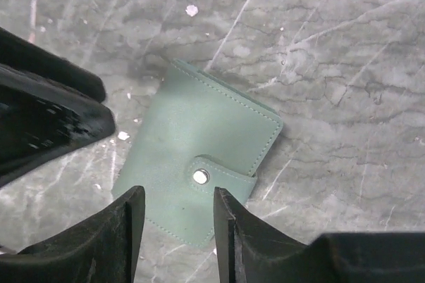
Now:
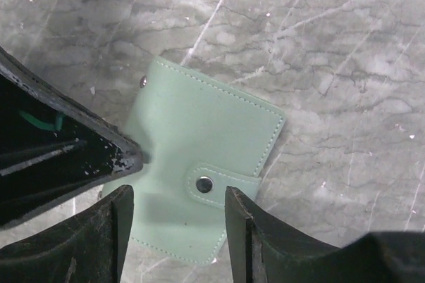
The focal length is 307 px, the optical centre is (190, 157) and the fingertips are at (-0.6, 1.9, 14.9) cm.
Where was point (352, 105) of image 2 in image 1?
[366, 117]
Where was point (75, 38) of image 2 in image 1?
[116, 52]
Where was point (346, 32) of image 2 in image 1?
[361, 44]
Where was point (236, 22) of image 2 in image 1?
[251, 37]
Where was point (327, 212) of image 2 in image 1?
[337, 220]
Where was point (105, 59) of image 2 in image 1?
[139, 69]
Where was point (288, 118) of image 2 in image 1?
[299, 126]
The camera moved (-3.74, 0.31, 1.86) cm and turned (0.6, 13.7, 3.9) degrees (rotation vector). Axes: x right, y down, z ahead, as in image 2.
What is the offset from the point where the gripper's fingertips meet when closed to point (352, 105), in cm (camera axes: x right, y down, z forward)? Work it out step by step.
In image 1: (366, 117)
Lens distortion: small
Corrected for the turn = (366, 117) rotated by (-0.6, -13.7, -3.9) degrees = (276, 116)
Shift in x = 276 - 352 = -76 px
Pixels from centre = 276 - 190 = 86 px
Depth = (focal length × move right - pixels from centre × move ahead) / shift = (307 × (-3.74) - 86 × 1.86) / (-76) = (-1148.18 - 159.96) / (-76) = -1308.14 / (-76) = 17.2 cm
Right of the camera = (x - centre x) × depth / focal length = (352 - 190) × 17.2 / 307 = 9.1 cm
Down from the camera = (y - centre y) × depth / focal length = (105 - 157) × 17.2 / 307 = -2.9 cm
From the fingertips = (right, down, depth) - fingertips = (9.1, -2.9, 17.2) - (-0.6, 1.9, 14.9) = (9.7, -4.8, 2.3) cm
If I closed now, would that point be between the fingertips? no
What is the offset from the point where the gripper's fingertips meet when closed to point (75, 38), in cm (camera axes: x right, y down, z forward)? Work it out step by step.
In image 1: (116, 52)
Lens distortion: small
Corrected for the turn = (116, 52) rotated by (-0.6, -13.7, -3.9) degrees = (24, 54)
Shift in x = 24 - 75 = -51 px
Pixels from centre = 24 - 190 = -166 px
Depth = (focal length × move right - pixels from centre × move ahead) / shift = (307 × (-3.74) - (-166) × 1.86) / (-51) = (-1148.18 - (-308.76)) / (-51) = -839.42 / (-51) = 16.5 cm
Right of the camera = (x - centre x) × depth / focal length = (75 - 190) × 16.5 / 307 = -6.2 cm
Down from the camera = (y - centre y) × depth / focal length = (38 - 157) × 16.5 / 307 = -6.4 cm
From the fingertips = (right, down, depth) - fingertips = (-6.2, -6.4, 16.5) - (-0.6, 1.9, 14.9) = (-5.6, -8.3, 1.6) cm
If I closed now, would that point be between the fingertips? no
